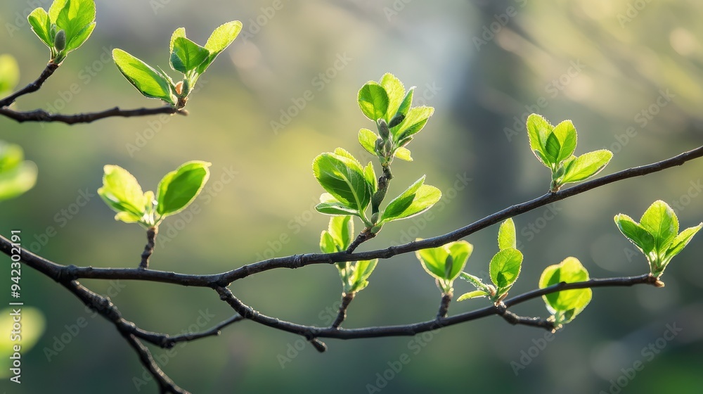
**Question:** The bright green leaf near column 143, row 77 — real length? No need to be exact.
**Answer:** approximately 3 cm

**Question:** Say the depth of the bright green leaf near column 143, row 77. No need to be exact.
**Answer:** approximately 24 cm

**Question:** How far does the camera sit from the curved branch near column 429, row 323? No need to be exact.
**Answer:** approximately 25 cm

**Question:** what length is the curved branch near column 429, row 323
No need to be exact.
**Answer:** approximately 15 cm

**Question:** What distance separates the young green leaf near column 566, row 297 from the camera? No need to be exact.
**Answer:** approximately 27 cm

